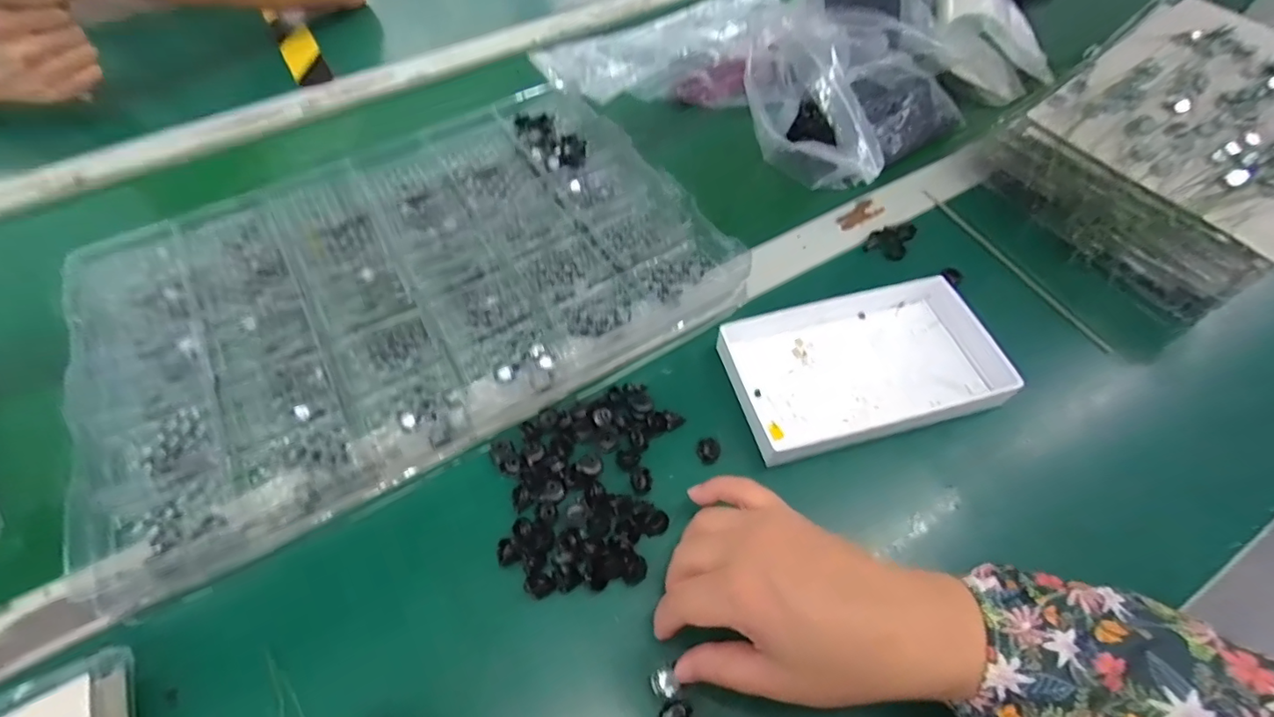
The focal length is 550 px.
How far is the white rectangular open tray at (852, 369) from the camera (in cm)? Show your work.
Edge pixels: (736, 396), (987, 329)
Real size ≈ 18.3 cm
Size in the image = √((987 - 736)² + (396 - 329)²) = 260 px
Distance from the camera = focal length × real size / size in the image = 550 × 18.3 / 260 = 38.7 cm
